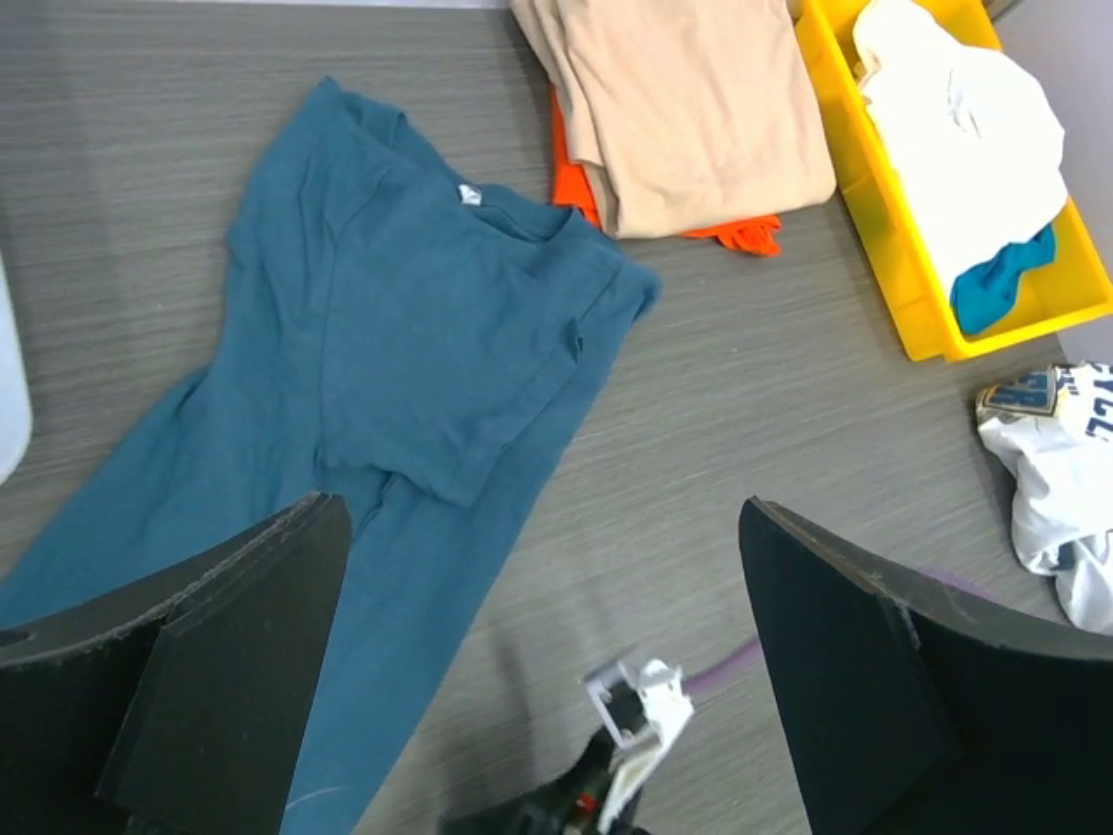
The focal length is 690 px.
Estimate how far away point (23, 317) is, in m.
0.39
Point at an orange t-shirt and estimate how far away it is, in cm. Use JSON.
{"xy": [748, 235], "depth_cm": 57.8}
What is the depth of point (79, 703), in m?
0.06
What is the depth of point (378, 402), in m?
0.44
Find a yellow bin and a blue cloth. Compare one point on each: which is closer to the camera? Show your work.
Yellow bin: pixel (1065, 294), depth ≈ 69.1 cm
Blue cloth: pixel (423, 340), depth ≈ 45.9 cm
Depths: 45.9 < 69.1
Closer: blue cloth
